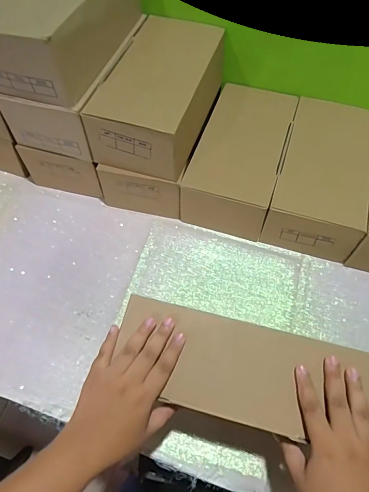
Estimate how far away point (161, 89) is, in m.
0.536
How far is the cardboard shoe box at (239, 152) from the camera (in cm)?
65.0
